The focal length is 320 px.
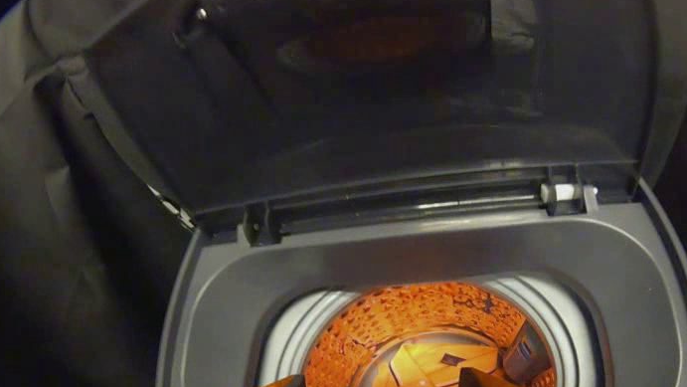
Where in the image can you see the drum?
(420, 380)

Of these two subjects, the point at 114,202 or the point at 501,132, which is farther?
the point at 114,202

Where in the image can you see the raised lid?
(380,52)

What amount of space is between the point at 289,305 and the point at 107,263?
20.21 inches

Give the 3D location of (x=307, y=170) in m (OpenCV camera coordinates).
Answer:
(-0.032, -0.024, 0.286)

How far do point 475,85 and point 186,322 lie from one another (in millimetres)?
320

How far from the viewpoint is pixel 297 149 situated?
0.276 m

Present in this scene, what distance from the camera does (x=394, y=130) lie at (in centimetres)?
25.1

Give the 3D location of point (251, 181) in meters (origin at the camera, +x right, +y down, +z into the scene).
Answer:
(-0.090, -0.015, 0.303)

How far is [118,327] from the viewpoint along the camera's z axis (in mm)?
494

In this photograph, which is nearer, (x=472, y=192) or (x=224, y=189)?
(x=472, y=192)

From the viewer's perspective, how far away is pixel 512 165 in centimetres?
24.1

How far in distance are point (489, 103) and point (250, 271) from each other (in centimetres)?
25.8

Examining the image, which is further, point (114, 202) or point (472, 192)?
point (114, 202)

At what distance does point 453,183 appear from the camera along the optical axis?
26.1cm

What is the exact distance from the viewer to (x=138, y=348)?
0.499 meters

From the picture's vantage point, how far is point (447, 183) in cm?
26.2

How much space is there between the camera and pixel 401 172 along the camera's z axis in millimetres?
270

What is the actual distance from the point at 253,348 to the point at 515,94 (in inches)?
12.96
